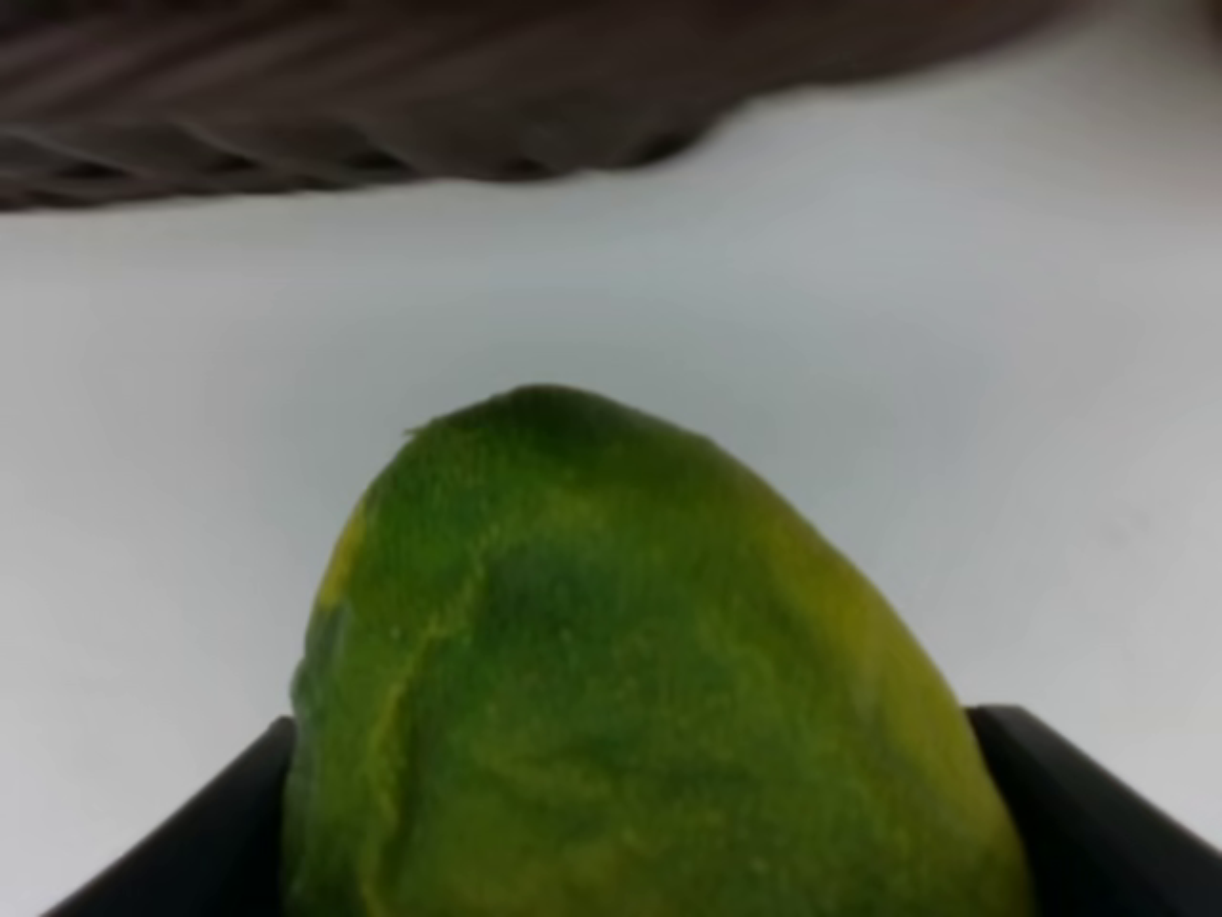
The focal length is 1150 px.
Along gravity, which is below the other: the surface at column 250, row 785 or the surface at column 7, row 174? The surface at column 7, row 174
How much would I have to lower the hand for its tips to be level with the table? 4.9 cm
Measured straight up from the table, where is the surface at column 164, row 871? 9.4 cm
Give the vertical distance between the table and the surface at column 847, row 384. 0.0 cm
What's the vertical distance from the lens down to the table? 17.3 cm
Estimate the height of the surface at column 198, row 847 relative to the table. 9.2 cm
